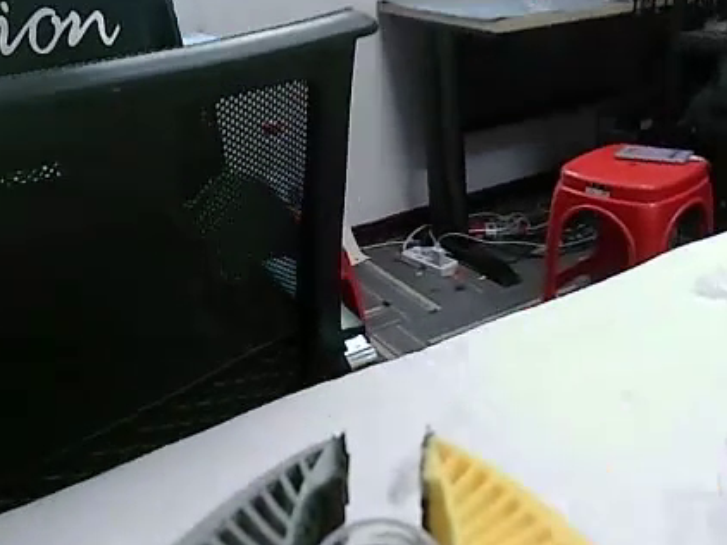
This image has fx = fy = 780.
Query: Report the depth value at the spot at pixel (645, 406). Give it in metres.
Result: 0.388 metres
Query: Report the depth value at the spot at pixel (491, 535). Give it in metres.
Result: 0.106 metres
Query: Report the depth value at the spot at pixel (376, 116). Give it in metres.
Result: 2.216 metres
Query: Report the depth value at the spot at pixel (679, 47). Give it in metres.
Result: 1.793 metres
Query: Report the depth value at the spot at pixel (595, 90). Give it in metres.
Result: 2.374 metres
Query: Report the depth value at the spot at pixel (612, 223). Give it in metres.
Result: 1.614 metres
